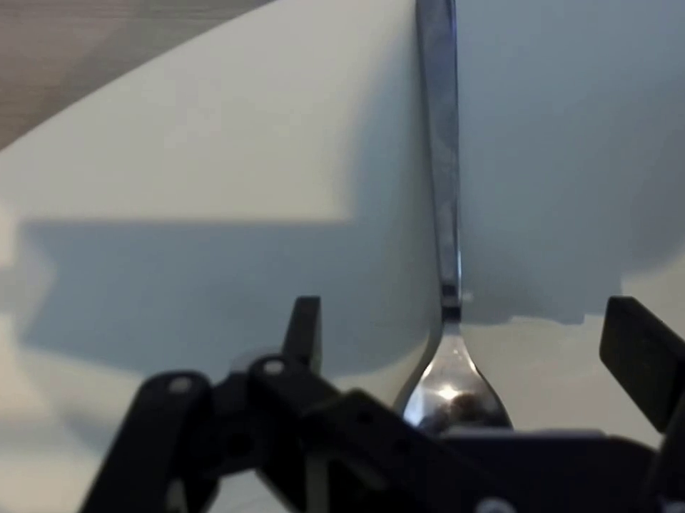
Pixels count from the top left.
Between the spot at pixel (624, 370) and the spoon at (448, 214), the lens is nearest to the spot at pixel (624, 370).
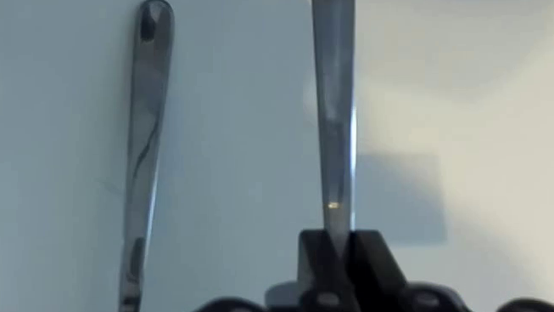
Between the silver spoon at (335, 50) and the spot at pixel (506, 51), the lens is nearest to the silver spoon at (335, 50).
